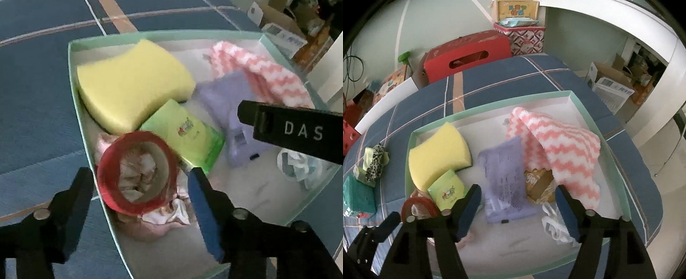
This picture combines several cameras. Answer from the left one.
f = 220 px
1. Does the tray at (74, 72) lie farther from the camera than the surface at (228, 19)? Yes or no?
no
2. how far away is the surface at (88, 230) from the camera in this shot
14.6 cm
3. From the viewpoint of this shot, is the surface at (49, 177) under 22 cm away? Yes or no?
yes
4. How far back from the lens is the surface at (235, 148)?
18.6 cm
